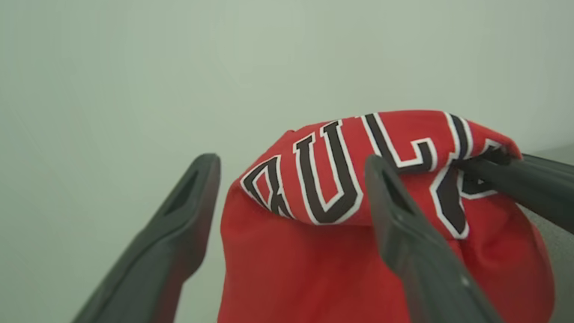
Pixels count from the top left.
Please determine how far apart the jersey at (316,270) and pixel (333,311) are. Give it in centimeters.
2.0 centimeters
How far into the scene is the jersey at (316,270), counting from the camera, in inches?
6.4 inches
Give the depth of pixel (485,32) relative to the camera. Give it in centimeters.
57.6 centimeters
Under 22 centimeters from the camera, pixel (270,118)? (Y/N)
N
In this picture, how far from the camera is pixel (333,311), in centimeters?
16.3 centimeters
